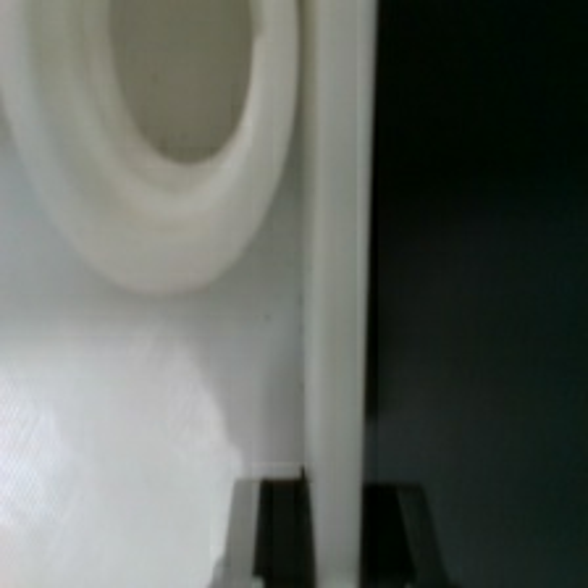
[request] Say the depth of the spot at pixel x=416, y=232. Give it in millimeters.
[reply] approx. 112 millimetres
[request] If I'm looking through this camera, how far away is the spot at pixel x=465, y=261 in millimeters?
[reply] approx. 114 millimetres
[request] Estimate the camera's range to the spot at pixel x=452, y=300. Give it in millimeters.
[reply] approx. 115 millimetres
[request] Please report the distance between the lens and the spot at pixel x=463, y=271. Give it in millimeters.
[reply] approx. 114 millimetres
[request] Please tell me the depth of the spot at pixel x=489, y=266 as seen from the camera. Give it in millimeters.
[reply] approx. 114 millimetres
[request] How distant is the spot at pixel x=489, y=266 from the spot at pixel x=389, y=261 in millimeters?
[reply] approx. 28 millimetres
